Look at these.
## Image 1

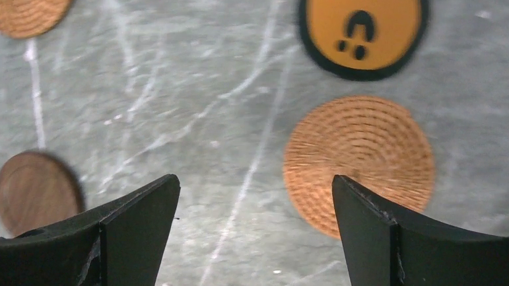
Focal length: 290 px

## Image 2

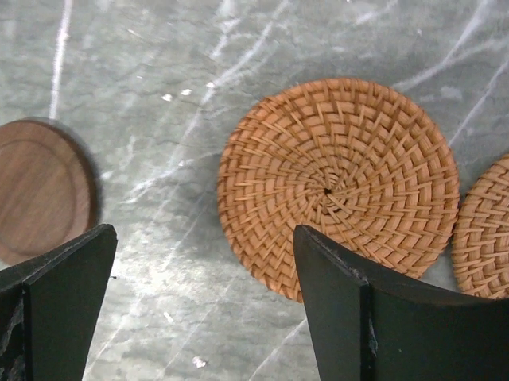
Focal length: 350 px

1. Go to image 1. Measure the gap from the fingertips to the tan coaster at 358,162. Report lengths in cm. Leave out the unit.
7.9
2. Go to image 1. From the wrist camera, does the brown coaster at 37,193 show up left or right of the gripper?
left
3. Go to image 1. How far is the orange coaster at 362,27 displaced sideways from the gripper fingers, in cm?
right by 6.8
